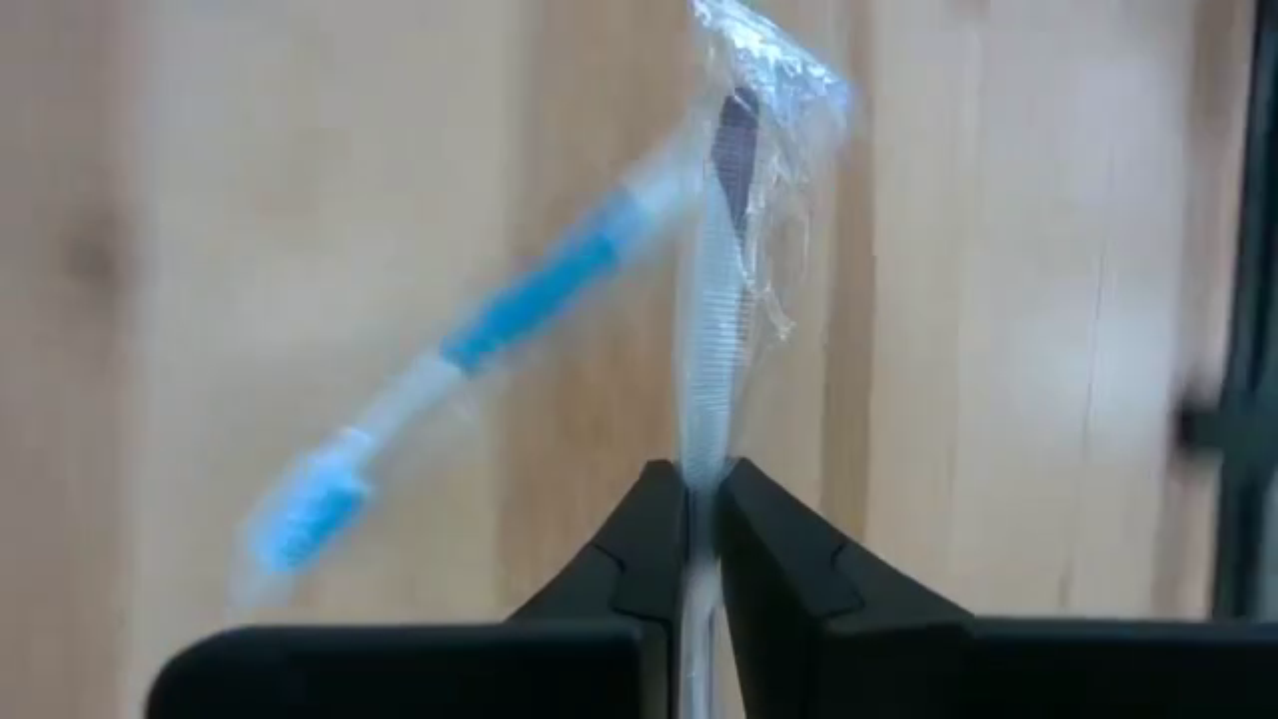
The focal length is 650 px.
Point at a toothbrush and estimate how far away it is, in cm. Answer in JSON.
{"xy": [308, 512], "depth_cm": 16.0}
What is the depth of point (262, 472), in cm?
15.9
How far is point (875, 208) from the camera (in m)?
0.183
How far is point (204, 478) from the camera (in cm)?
15.7
